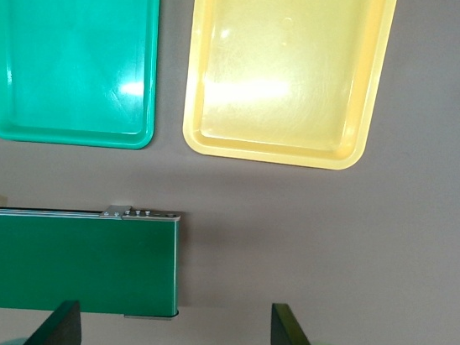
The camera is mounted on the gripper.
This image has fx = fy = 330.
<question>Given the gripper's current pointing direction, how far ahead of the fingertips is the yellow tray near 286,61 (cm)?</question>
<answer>about 33.4 cm</answer>
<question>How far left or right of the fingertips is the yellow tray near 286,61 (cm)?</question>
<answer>14.0 cm right</answer>
